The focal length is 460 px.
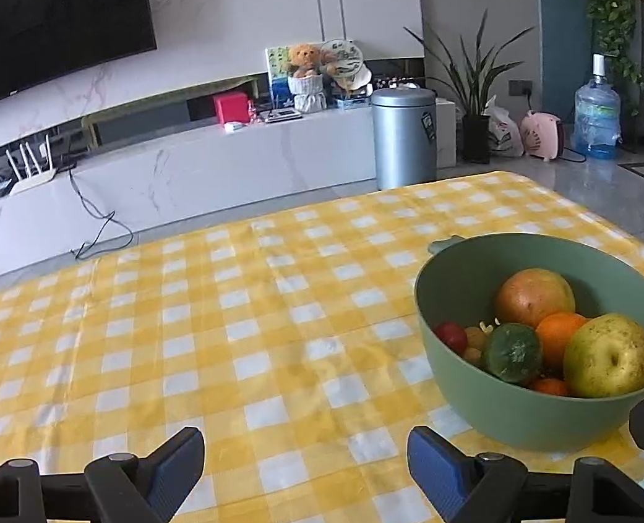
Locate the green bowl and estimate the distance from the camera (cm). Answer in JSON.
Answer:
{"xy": [450, 369], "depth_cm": 25.4}

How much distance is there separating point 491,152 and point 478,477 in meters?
2.24

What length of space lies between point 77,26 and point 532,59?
2210 mm

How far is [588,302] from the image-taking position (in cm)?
34.3

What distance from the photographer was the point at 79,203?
5.212 ft

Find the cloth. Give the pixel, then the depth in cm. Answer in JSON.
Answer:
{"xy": [154, 346], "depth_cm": 40.9}

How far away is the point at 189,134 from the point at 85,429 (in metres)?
1.64

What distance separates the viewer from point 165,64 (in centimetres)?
170.6

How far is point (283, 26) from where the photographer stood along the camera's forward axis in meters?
1.78

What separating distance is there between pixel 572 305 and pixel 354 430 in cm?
19.5

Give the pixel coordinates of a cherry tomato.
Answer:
(451,334)

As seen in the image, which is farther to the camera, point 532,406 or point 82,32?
point 82,32

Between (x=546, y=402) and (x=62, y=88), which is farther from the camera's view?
(x=62, y=88)

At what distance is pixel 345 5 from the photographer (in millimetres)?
1817

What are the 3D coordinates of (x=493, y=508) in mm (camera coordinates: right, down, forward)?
(33, 44, 72)

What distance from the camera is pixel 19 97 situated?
5.028 ft

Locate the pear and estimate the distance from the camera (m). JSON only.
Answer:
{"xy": [610, 354], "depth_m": 0.217}

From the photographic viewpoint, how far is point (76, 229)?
1.62 metres

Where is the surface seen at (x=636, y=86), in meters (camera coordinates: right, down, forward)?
(1.794, -1.079, 2.067)

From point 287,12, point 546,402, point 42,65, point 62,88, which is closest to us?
point 546,402

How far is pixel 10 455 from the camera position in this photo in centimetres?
29.1
